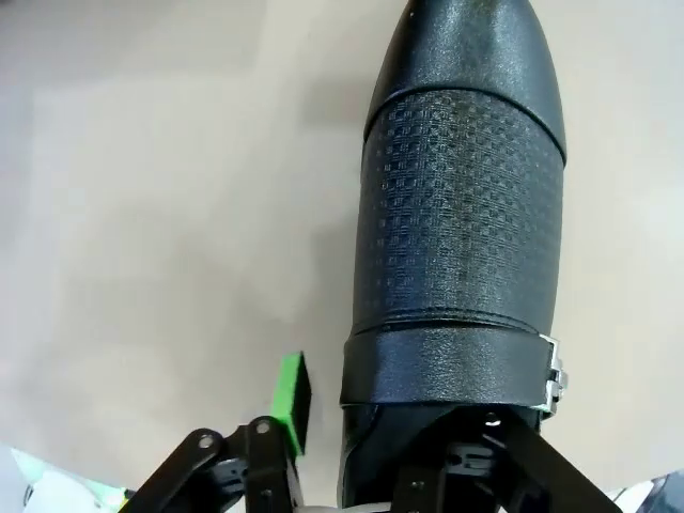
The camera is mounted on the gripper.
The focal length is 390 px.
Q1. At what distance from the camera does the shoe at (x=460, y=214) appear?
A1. 107 millimetres

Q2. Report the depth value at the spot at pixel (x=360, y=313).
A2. 114 millimetres

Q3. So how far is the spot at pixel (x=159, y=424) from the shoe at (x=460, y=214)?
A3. 212 millimetres

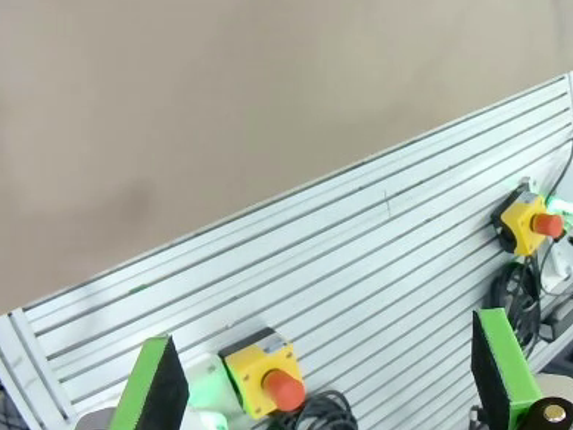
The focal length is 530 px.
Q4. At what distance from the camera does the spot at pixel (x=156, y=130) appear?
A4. 411 millimetres

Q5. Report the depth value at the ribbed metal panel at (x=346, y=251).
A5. 700 millimetres

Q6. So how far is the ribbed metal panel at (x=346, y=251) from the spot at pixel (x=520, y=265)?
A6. 356 millimetres

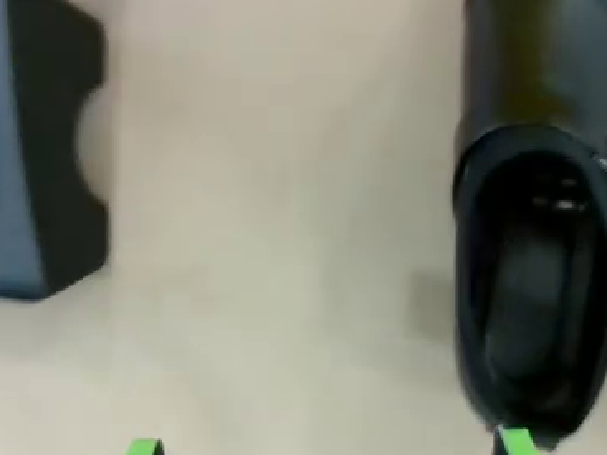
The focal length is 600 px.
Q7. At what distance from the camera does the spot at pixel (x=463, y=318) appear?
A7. 226 millimetres

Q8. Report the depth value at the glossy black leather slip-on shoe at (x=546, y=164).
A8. 216 millimetres

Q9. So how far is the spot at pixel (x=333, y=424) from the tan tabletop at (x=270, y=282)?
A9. 91 millimetres

